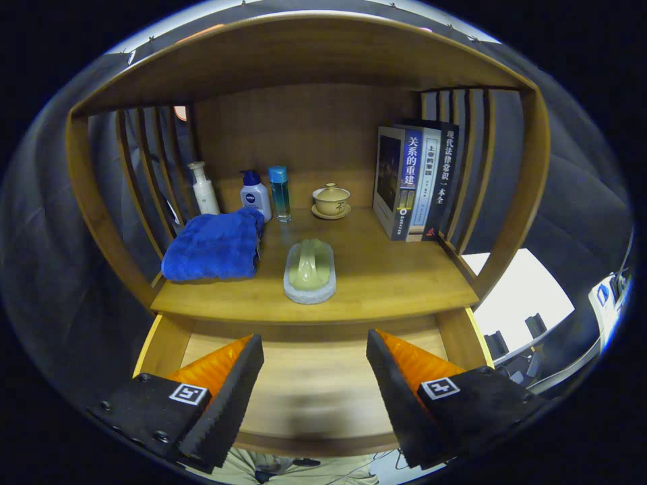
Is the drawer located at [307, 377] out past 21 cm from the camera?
Yes
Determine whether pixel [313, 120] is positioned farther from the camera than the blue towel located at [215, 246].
Yes
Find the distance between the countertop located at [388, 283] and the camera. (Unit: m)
0.305
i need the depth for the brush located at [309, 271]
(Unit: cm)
26.8
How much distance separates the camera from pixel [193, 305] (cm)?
26.7
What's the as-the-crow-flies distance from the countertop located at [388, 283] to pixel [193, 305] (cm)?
28.8
